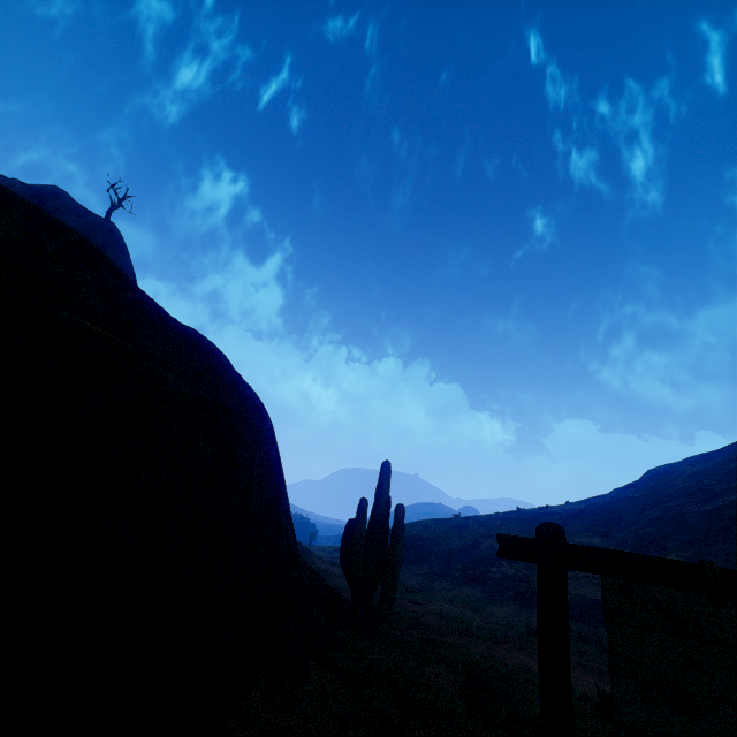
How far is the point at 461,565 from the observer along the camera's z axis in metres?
26.5

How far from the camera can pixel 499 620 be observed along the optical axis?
14.4m

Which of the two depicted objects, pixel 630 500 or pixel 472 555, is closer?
pixel 472 555

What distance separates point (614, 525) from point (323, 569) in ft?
82.1

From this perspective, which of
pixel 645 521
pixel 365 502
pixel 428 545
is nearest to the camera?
pixel 365 502

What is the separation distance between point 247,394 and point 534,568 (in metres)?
22.5

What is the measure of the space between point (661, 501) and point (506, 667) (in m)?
30.2

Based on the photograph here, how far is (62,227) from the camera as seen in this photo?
743cm

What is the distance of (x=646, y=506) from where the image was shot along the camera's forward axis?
3081 centimetres

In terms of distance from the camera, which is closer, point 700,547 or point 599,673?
point 599,673

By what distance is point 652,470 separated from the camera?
41.8 metres

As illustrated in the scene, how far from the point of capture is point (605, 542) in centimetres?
2511

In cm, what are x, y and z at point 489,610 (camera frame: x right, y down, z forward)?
(570, 1138, 1730)

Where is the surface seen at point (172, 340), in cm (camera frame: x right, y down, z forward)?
(-432, -62, 812)

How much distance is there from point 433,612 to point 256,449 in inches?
456

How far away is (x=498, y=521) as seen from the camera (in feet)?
123

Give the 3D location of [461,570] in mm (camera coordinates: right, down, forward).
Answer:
(6482, 14131, 25766)

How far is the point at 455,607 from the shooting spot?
16906mm

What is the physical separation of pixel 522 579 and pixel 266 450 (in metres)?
21.0

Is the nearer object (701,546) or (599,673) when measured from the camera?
(599,673)

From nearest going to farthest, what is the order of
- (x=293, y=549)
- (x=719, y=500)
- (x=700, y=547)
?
(x=293, y=549), (x=700, y=547), (x=719, y=500)

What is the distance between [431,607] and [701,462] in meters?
40.9

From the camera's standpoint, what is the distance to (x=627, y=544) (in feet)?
76.5
